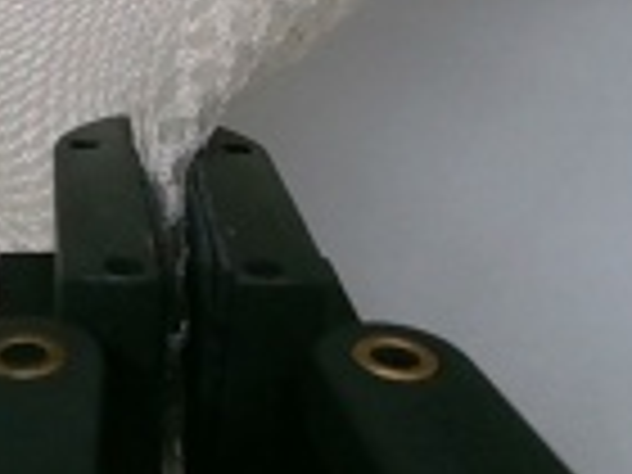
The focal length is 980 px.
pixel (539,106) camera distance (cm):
18.9
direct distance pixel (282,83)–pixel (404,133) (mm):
24
